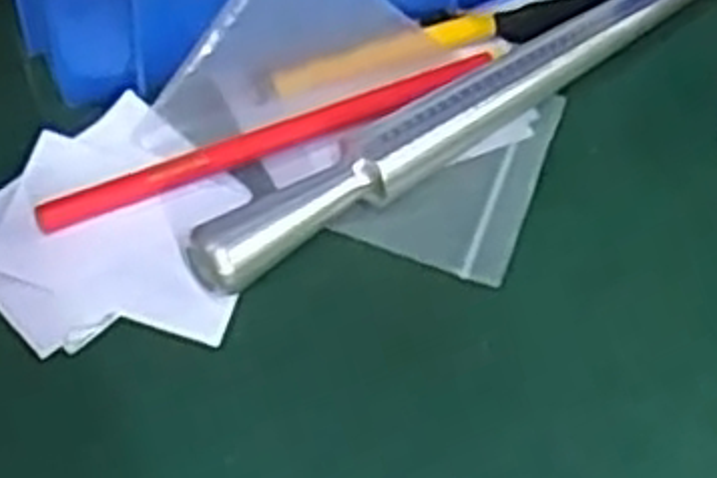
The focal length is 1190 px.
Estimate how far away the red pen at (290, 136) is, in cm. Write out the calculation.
Edges: (36, 220), (487, 64)
True size parallel to the image plane ≈ 15.1 cm
Apparent size = √((487 − 36)² + (220 − 64)²) = 477 px
Distance from the camera = focal length × true size ÷ apparent size = 1190 × 15.1 ÷ 477 = 37.7 cm
